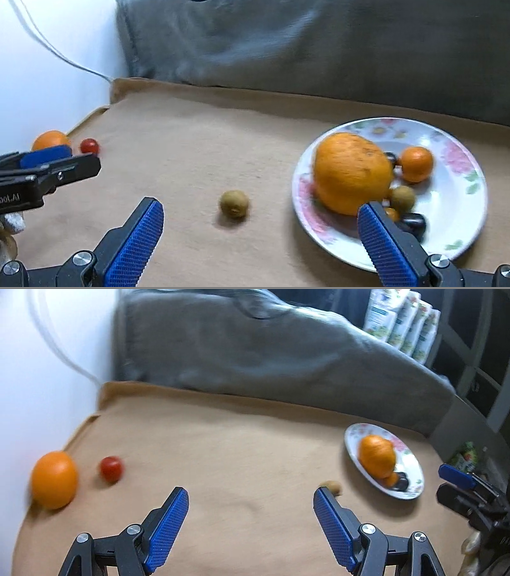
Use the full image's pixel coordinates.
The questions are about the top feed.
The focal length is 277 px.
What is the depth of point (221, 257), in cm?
22.0
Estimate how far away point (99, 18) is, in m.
0.445
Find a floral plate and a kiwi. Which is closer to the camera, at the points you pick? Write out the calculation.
Floral plate: at (462, 204), depth: about 18.5 cm
Kiwi: at (235, 204), depth: about 24.2 cm
Depths: 18.5 < 24.2
Closer: floral plate
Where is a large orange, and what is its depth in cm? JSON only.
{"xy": [351, 180], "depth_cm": 19.6}
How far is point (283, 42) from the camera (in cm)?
32.8
